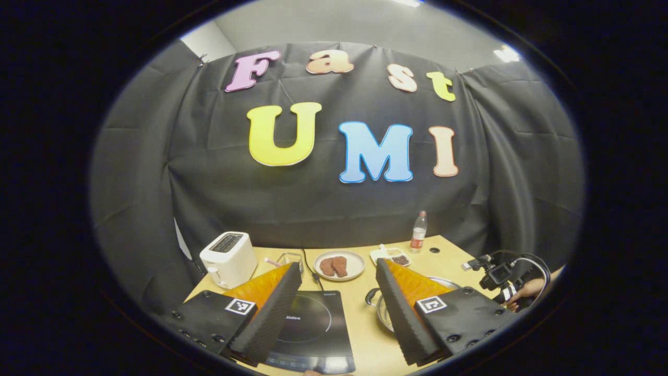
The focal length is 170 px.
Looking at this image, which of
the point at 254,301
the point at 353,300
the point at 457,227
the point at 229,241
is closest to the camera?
the point at 254,301

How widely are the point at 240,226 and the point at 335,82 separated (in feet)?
3.215

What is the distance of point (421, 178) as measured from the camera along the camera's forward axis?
792mm

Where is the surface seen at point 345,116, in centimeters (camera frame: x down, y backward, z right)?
(-40.2, -71.2, 5.3)

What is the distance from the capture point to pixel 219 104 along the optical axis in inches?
25.17

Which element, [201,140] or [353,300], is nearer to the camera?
[353,300]

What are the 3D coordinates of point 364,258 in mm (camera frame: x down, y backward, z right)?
(369, -744, 147)

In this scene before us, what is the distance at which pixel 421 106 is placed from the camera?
708 mm

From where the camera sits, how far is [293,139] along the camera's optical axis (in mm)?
727

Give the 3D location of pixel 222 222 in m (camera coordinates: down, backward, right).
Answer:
(0.196, -0.755, -0.615)

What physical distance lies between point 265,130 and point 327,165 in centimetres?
35.8

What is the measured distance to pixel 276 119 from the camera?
27.54 inches

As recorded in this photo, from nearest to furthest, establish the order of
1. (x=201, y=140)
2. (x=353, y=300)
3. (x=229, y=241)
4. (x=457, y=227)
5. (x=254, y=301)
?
(x=254, y=301) → (x=353, y=300) → (x=229, y=241) → (x=201, y=140) → (x=457, y=227)

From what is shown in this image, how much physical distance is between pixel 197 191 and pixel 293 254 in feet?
2.144

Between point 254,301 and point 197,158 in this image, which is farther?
point 197,158

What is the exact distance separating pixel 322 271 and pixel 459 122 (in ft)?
3.944

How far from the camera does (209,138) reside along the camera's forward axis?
0.670 m

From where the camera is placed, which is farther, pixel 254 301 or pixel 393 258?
pixel 393 258

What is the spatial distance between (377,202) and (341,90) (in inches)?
26.19

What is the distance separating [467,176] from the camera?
2.614 ft

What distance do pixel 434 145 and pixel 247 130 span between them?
978 millimetres

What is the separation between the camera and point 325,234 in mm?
842

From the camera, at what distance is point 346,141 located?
0.739 metres
